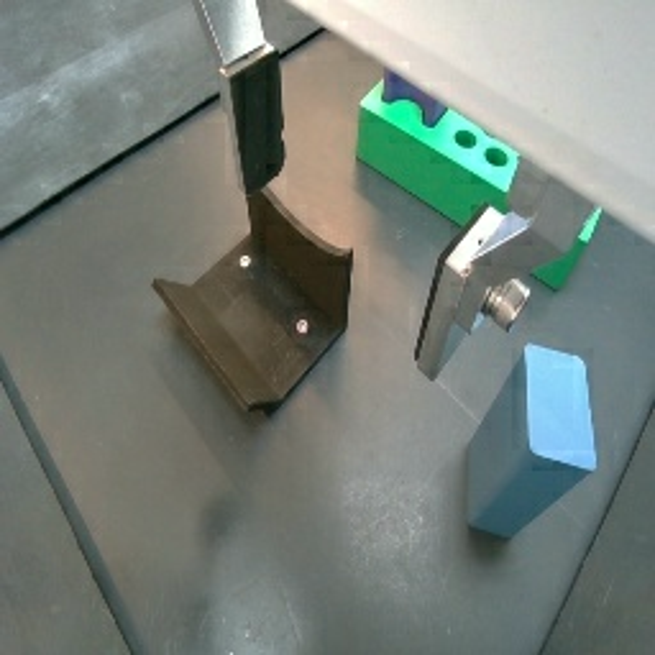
In terms of distance to the camera, between the point at [211, 492] and the dark fixture at [259, 310] the larger belongs to the dark fixture at [259, 310].
Of the point at [418, 157] and the point at [21, 116], the one sitting further away is the point at [21, 116].
From the viewpoint of this photo, the point at [185, 21] is 56.4 cm away.
The camera is separated from the point at [323, 93] by 49.7 cm.
The point at [630, 569] has a depth from the camera of 24.0 cm.
The camera sees the point at [131, 236] at a depth of 39.0 cm.
